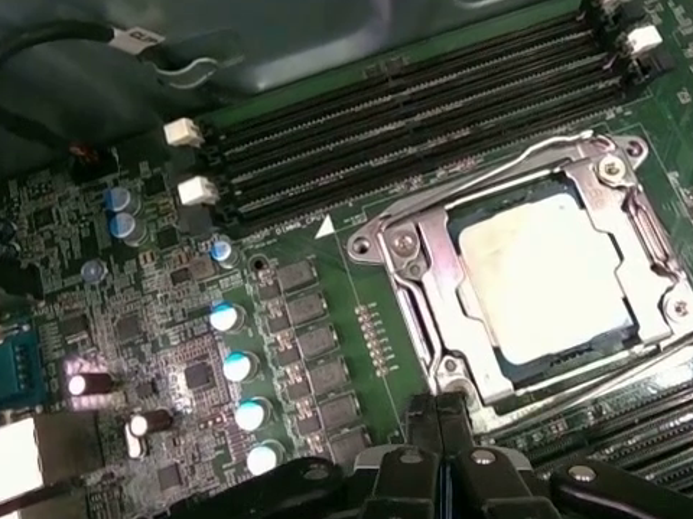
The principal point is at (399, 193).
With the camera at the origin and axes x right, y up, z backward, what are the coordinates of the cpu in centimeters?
(4.2, -2.4, -16.8)

